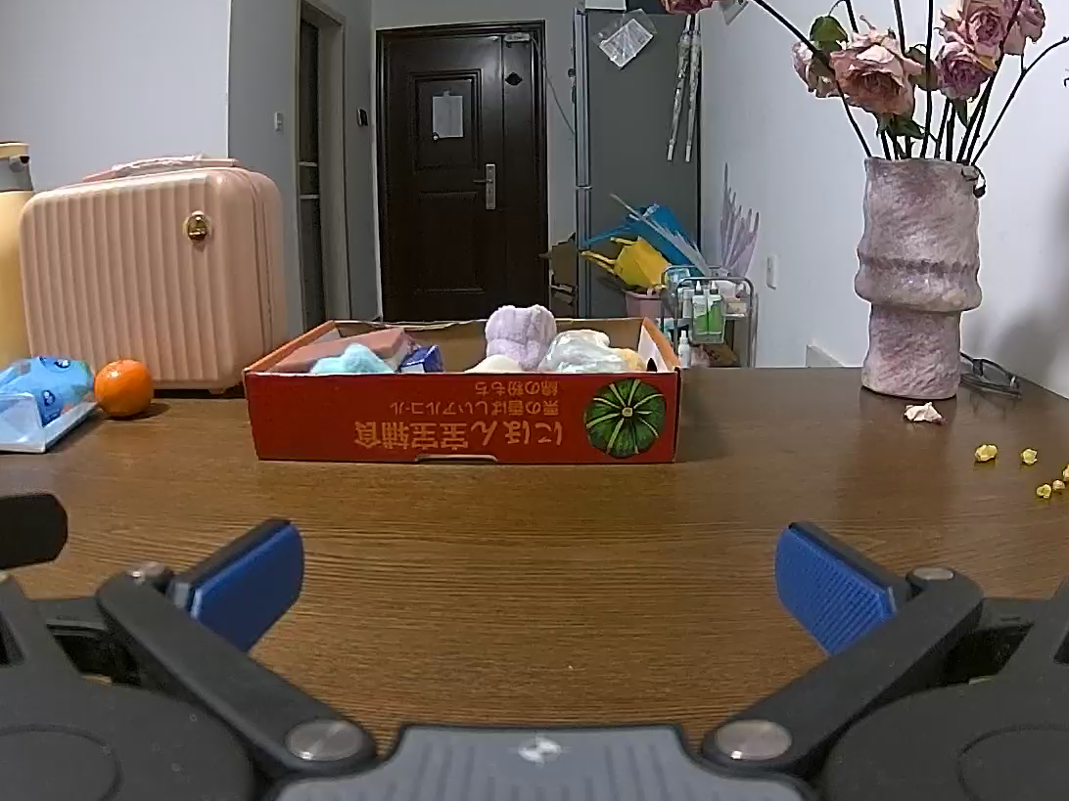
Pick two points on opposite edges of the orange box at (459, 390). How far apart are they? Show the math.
Physical size ≈ 32.7 cm
Endpoints: (246, 390), (678, 390)
Size in the image = 678 − 246 = 432 px
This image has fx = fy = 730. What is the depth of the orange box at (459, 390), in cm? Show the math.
Depth = focal length × physical size ÷ size in the image = 730 × 32.7 ÷ 432 = 55.3 cm
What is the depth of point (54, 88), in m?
2.69
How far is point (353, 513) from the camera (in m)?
0.46
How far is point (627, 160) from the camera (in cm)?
320.3
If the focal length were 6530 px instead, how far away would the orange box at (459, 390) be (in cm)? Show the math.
Depth = focal length × physical size ÷ size in the image = 6530 × 32.7 ÷ 432 = 494.3 cm
